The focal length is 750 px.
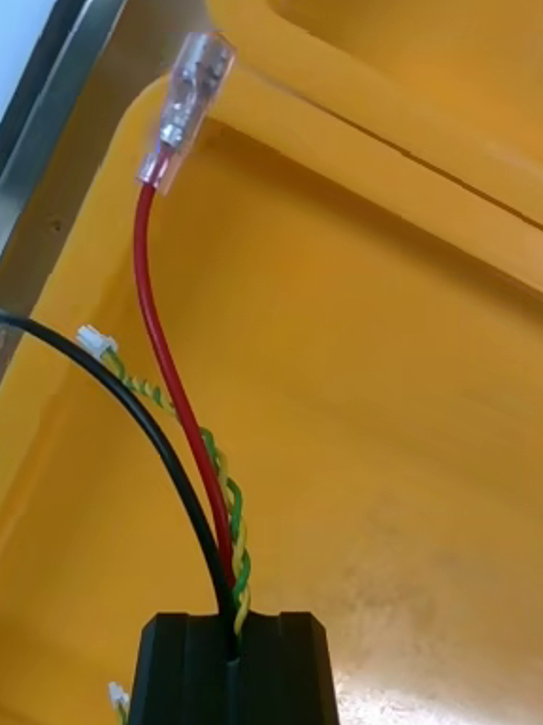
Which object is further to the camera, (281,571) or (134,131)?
(281,571)

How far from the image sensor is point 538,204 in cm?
20.5

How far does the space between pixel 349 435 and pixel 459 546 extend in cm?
6.7

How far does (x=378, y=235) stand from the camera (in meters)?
0.27

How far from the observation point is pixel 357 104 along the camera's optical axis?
19.4 centimetres

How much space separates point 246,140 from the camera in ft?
0.67

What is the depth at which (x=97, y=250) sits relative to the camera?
20.6 cm

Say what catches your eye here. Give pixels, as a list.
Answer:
- cables (168, 370)

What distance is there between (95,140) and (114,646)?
0.690ft

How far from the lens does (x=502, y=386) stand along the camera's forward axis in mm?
292

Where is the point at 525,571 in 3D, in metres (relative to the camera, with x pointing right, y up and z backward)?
(0.103, -0.084, -0.320)

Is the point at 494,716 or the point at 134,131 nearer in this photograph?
the point at 134,131

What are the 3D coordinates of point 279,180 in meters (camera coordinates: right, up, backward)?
(0.003, 0.066, -0.263)

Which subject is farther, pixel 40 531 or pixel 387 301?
pixel 40 531

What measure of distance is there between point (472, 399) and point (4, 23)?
0.22 meters

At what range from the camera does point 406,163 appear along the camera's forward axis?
0.20 meters

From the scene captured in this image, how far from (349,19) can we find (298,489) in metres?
0.18

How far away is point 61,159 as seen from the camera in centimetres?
26.2
